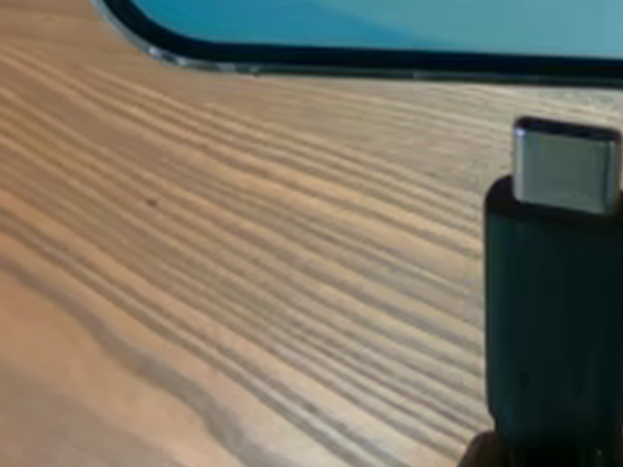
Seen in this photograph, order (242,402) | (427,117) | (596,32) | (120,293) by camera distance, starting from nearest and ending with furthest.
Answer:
1. (596,32)
2. (427,117)
3. (242,402)
4. (120,293)

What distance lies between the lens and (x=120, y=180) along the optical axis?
0.50m

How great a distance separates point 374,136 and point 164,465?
0.578 feet

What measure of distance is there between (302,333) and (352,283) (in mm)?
32

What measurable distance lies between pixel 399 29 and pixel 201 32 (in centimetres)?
1.3

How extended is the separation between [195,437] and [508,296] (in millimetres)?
390

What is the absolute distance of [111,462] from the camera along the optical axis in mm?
499

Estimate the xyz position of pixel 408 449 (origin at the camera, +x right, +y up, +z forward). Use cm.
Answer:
(3.7, -7.9, 38.7)

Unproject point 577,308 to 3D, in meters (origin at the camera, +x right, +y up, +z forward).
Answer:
(0.022, -0.006, 0.083)

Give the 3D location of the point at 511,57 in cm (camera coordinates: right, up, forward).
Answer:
(1.2, 1.1, 6.0)

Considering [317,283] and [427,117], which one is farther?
[317,283]

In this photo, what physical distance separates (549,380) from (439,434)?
0.981 feet

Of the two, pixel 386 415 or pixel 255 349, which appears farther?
pixel 255 349

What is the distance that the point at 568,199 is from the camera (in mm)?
82

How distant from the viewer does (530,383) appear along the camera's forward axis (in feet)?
0.28

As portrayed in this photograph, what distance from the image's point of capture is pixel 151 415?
0.48m

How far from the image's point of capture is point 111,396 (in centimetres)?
50.0

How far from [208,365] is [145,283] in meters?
0.05

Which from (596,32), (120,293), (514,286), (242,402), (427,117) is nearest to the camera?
(596,32)

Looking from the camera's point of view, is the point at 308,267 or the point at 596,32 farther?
the point at 308,267

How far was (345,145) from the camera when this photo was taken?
16.04 inches

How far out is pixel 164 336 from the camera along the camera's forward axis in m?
0.48

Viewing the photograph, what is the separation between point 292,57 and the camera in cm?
6.4
